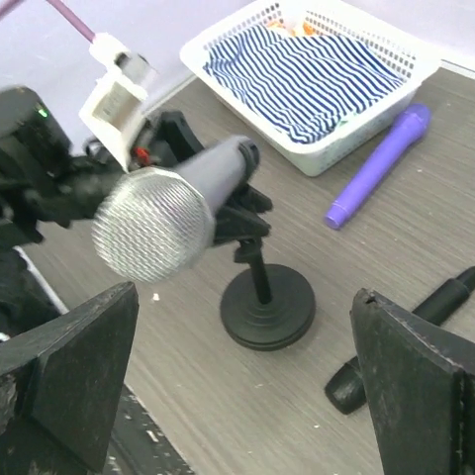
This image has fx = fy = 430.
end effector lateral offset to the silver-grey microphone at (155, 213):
3 centimetres to the left
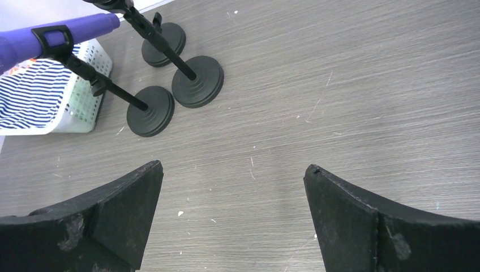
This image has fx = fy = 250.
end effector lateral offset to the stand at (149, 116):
17 centimetres to the left
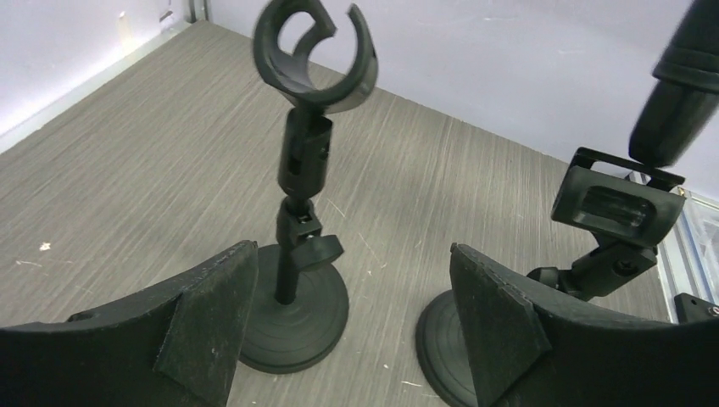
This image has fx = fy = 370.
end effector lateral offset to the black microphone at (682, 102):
13 centimetres to the right
